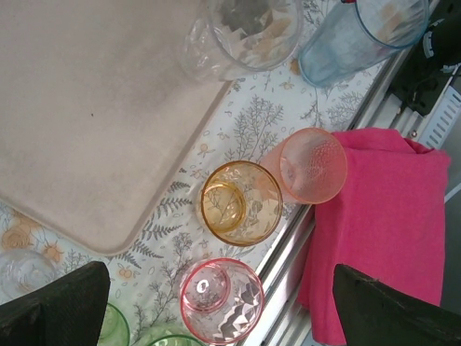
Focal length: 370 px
Is the claw hovering to the right of the pale pink-beige tray at (61, 104)?
yes

Someone wants to drag the magenta cloth at (382, 228) to the pale pink-beige tray at (61, 104). Do they drag it right or left in the picture?
left

Quick one: in the image, is the pale pink-beige tray at (61, 104) down or up from the magenta cloth at (382, 228)?
up

Does moving the gripper forward 340 millimeters result in the fingertips stopping short of the pale pink-beige tray at (61, 104)?
no

